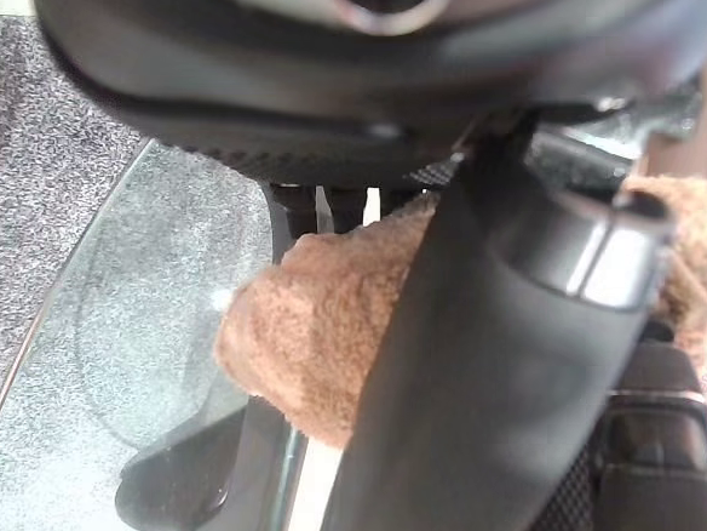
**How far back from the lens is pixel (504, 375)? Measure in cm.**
5.8

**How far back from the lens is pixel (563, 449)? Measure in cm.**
6.0

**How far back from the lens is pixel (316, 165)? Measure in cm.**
7.1

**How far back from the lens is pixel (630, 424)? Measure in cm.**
8.0

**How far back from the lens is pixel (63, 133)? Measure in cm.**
46.8

